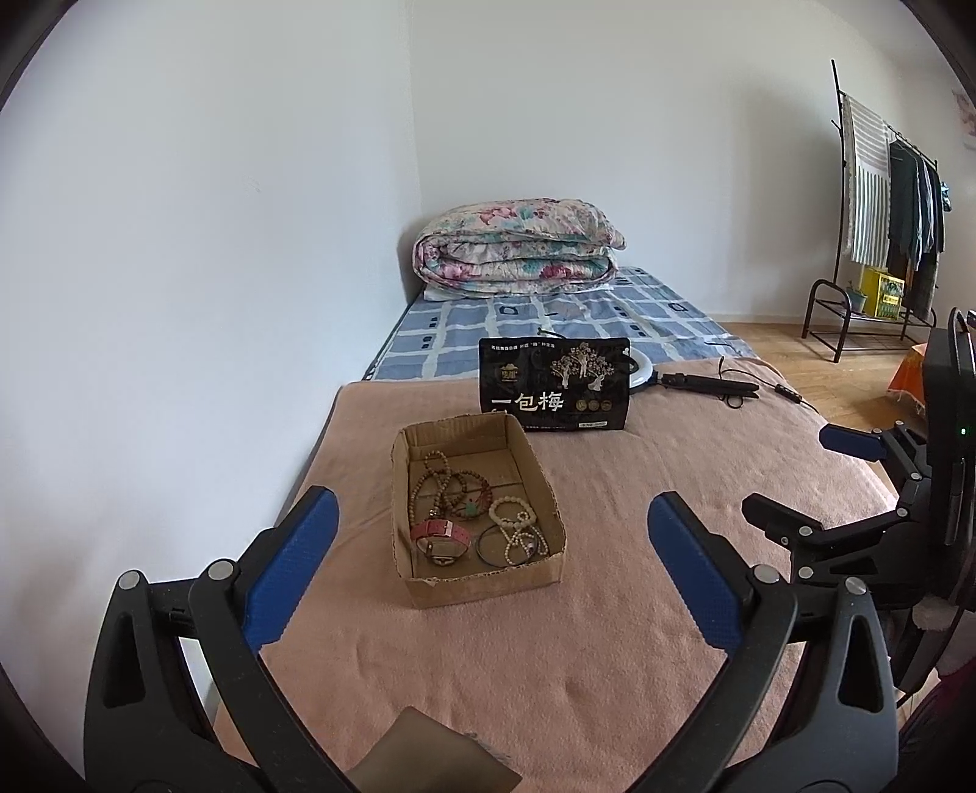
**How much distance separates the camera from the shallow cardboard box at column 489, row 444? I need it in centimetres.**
56.0 centimetres

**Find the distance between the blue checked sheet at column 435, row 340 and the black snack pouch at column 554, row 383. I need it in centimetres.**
51.1 centimetres

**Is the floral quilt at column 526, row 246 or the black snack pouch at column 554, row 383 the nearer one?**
The black snack pouch

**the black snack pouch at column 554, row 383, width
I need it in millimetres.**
146 millimetres

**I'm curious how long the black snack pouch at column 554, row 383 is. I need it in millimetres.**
234 millimetres

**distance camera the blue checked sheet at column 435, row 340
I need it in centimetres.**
100.8 centimetres

